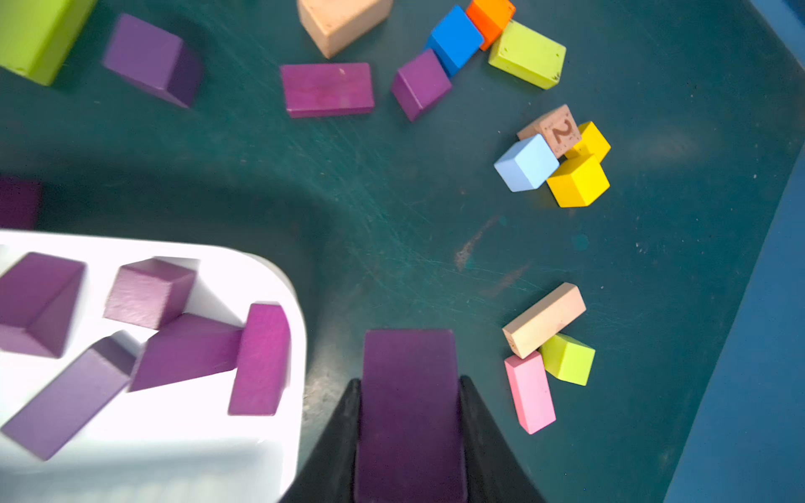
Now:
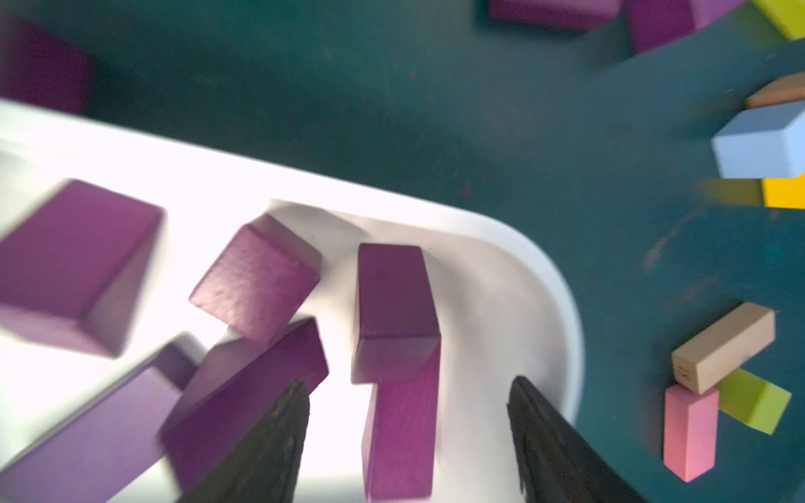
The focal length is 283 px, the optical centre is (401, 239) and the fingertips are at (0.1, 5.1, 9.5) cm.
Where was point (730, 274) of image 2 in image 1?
[543, 262]
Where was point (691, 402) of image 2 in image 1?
[516, 365]
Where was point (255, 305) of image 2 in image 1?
[143, 310]
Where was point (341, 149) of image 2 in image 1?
[200, 212]
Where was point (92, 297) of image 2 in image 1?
[35, 315]
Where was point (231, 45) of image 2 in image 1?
[122, 162]
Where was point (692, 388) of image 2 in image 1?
[518, 354]
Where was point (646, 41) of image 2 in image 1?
[412, 114]
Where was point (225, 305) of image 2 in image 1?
[122, 313]
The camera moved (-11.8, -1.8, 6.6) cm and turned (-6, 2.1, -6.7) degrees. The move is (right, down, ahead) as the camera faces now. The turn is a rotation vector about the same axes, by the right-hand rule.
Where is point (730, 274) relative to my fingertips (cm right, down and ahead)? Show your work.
Match in image 1: (543, 262)
Lens distortion: small
With the camera's turn undone = (543, 262) rotated by (6, -2.1, 6.7) degrees = (528, 248)
Parallax in x = 528 - 730 = -202 px
Pixels from centre = 528 - 401 = 127 px
Depth = (focal length · move right - pixels from centre · move ahead) / parallax = (283 · (-11.8) - 127 · 6.6) / (-202) = (-3339.4 - 838.2) / (-202) = -4177.6 / (-202) = 20.7 cm
Right of the camera ≈ 24.2 cm
Down from the camera ≈ 2.4 cm
Offset = (right, down, depth) - fingertips = (24.2, 2.4, 20.7) - (0.1, 5.1, 9.5) = (24.1, -2.7, 11.2) cm
Between the fingers? no
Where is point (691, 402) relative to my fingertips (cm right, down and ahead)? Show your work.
Match in image 1: (516, 365)
Lens distortion: small
With the camera's turn undone = (516, 365) rotated by (6, -2.1, 6.7) degrees = (487, 341)
Parallax in x = 487 - 691 = -204 px
Pixels from centre = 487 - 401 = 86 px
Depth = (focal length · move right - pixels from centre · move ahead) / parallax = (283 · (-11.8) - 86 · 6.6) / (-204) = (-3339.4 - 567.6) / (-204) = -3907 / (-204) = 19.2 cm
Right of the camera ≈ 19.7 cm
Down from the camera ≈ 10.4 cm
Offset = (right, down, depth) - fingertips = (19.7, 10.4, 19.2) - (0.1, 5.1, 9.5) = (19.6, 5.3, 9.7) cm
Between the fingers? no
